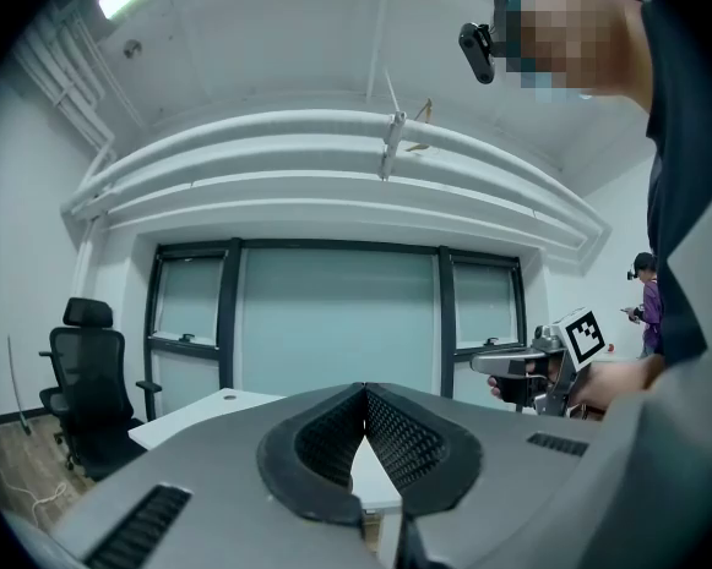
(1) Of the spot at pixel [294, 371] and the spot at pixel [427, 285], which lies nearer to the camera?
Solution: spot at pixel [294, 371]
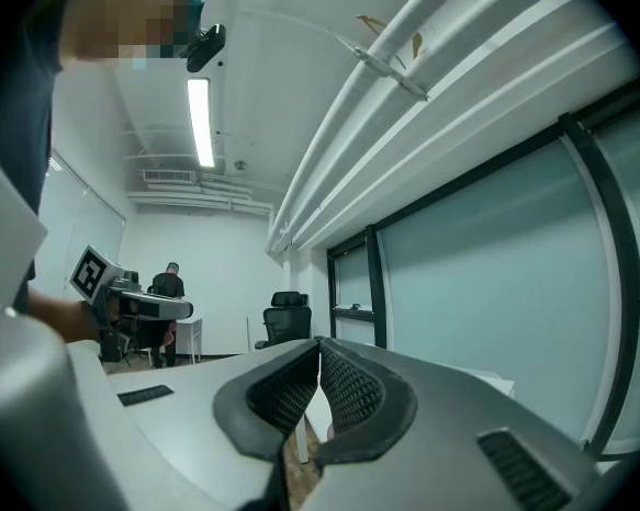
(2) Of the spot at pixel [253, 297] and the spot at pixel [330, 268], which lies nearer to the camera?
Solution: spot at pixel [330, 268]
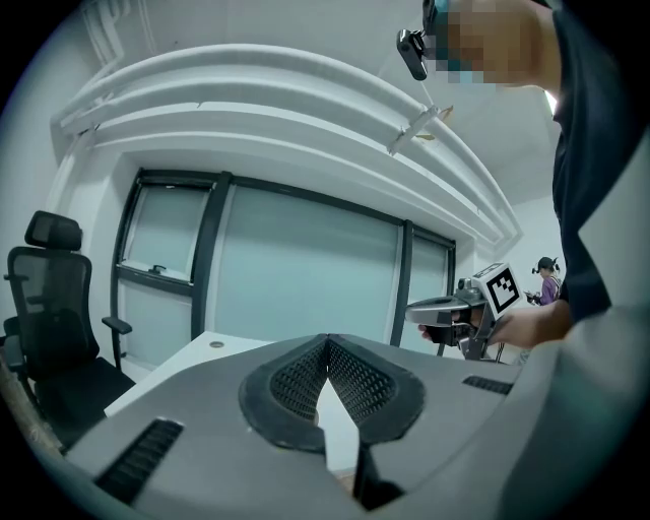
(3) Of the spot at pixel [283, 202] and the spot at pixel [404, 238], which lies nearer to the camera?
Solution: spot at pixel [283, 202]
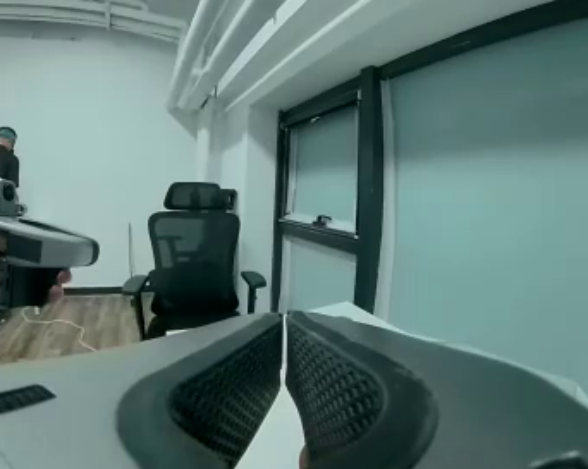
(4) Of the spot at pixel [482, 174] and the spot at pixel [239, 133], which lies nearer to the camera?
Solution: spot at pixel [482, 174]
